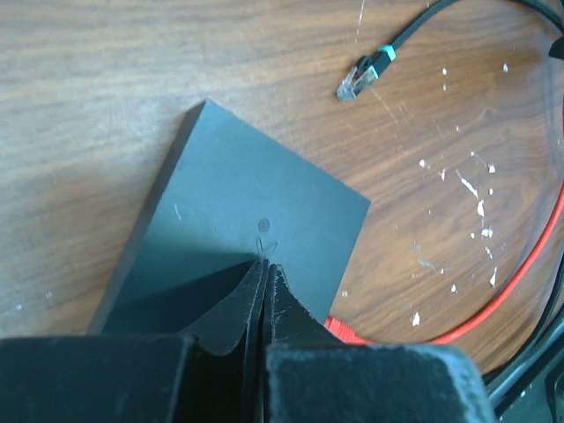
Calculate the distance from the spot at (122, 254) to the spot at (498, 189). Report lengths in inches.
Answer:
Looks like 11.6 inches.
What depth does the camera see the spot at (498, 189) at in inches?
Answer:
Roughly 11.5 inches from the viewpoint.
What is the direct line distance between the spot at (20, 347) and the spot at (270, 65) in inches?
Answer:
Best guess: 6.5 inches.
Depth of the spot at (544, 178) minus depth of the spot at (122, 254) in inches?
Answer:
7.5 inches.
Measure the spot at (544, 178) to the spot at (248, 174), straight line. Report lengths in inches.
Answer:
Around 13.0 inches, point to point.
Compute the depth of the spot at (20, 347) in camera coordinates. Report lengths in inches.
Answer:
The depth is 1.3 inches.
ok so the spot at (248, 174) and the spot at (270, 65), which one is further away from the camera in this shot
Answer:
The spot at (270, 65) is further away.
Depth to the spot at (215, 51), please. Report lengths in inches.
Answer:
Somewhere near 6.2 inches.
